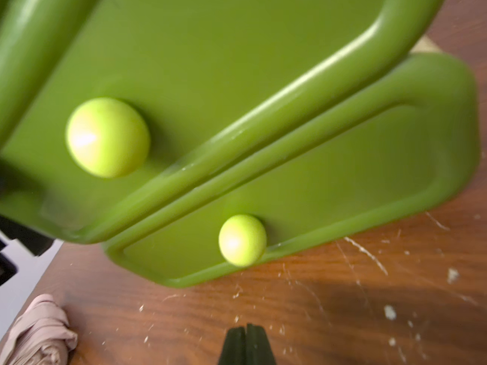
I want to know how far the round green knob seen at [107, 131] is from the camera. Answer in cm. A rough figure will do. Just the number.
8
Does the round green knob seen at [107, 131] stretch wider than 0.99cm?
yes
